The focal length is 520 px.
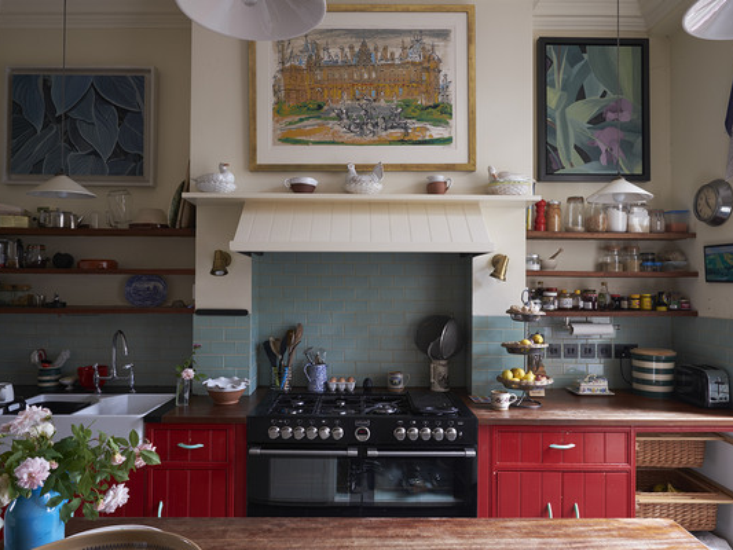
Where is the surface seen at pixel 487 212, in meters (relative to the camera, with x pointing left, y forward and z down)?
(-0.82, 3.51, -0.42)

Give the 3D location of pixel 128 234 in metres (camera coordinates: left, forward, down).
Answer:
(1.66, 3.57, -0.28)

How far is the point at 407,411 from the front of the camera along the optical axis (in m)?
3.16

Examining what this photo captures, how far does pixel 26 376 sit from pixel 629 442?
414 centimetres

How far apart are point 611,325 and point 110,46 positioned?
4272 mm

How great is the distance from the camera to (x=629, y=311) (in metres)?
3.67

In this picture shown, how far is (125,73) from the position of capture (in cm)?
388

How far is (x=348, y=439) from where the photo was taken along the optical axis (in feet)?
9.72

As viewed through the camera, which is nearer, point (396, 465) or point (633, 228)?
point (396, 465)

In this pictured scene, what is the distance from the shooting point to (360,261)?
385 centimetres

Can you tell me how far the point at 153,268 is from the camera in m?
3.86

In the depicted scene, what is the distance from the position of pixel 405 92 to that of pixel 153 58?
6.49 feet

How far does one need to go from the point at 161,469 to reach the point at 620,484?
2.66 metres

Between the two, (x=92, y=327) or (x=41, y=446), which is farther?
(x=92, y=327)

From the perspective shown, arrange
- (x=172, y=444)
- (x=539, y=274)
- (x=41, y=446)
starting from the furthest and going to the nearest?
(x=539, y=274) > (x=172, y=444) > (x=41, y=446)

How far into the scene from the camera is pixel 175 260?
153 inches

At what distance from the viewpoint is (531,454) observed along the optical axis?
119 inches

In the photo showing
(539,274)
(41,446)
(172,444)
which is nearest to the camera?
(41,446)

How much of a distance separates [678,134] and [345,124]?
8.06 feet

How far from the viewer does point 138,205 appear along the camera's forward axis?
3890 millimetres

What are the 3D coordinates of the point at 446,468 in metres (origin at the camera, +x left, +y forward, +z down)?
(-0.46, 3.00, 1.12)

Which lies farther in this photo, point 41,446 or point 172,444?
point 172,444

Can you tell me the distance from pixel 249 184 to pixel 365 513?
2.18m
